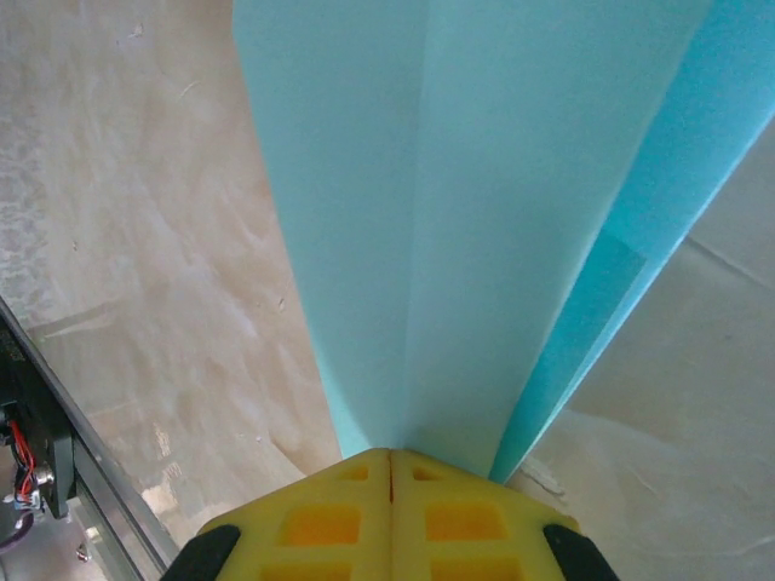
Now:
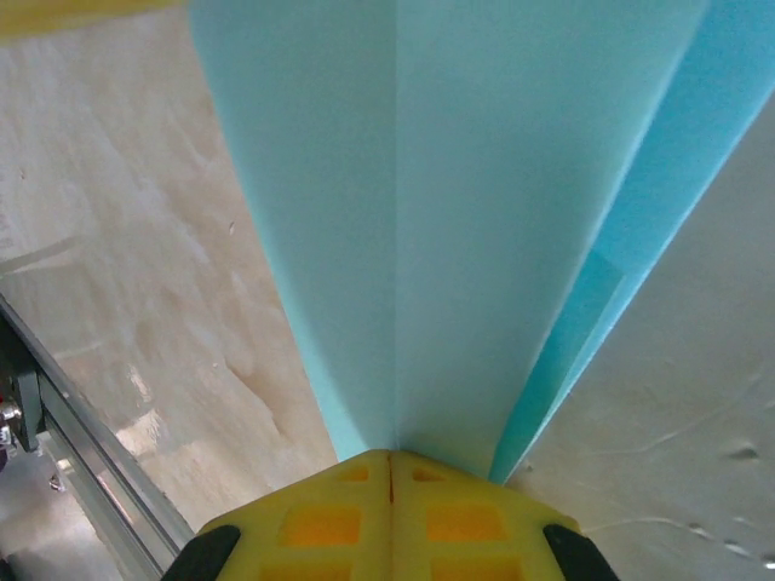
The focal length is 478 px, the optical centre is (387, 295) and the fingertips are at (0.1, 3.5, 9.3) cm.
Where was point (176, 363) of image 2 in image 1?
[217, 435]
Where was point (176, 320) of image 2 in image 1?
[219, 391]
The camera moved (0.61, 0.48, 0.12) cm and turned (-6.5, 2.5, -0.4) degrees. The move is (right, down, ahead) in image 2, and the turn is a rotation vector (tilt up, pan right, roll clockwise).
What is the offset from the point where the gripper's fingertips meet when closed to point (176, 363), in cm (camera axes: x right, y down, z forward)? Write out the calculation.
In image 1: (217, 435)
Lens distortion: small
Corrected for the turn = (217, 435) rotated by (6.5, -2.5, 0.4) degrees = (197, 378)
Parallax in x = 197 - 176 = 21 px
Pixels from centre = 197 - 387 = -190 px
Depth = (focal length × move right - pixels from centre × move ahead) / parallax = (478 × 0.61 - (-190) × 0.12) / 21 = (291.58 - (-22.8)) / 21 = 314.38 / 21 = 15.0 cm
Right of the camera = (x - centre x) × depth / focal length = (176 - 387) × 15.0 / 478 = -6.6 cm
Down from the camera = (y - centre y) × depth / focal length = (363 - 295) × 15.0 / 478 = 2.1 cm
Offset = (right, down, depth) - fingertips = (-6.6, 2.1, 15.0) - (0.1, 3.5, 9.3) = (-6.7, -1.4, 5.7) cm
Would the fingertips close on that exact spot? no
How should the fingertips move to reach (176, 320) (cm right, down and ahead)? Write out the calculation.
In image 1: (219, 391)
Lens distortion: small
Corrected for the turn = (219, 391) rotated by (6.5, -2.5, 0.4) degrees = (198, 335)
Parallax in x = 198 - 176 = 22 px
Pixels from centre = 198 - 387 = -189 px
Depth = (focal length × move right - pixels from centre × move ahead) / parallax = (478 × 0.61 - (-189) × 0.12) / 22 = (291.58 - (-22.68)) / 22 = 314.26 / 22 = 14.3 cm
Right of the camera = (x - centre x) × depth / focal length = (176 - 387) × 14.3 / 478 = -6.3 cm
Down from the camera = (y - centre y) × depth / focal length = (320 - 295) × 14.3 / 478 = 0.7 cm
Offset = (right, down, depth) - fingertips = (-6.3, 0.7, 14.3) - (0.1, 3.5, 9.3) = (-6.4, -2.8, 5.0) cm
Would the fingertips close on that exact spot? no
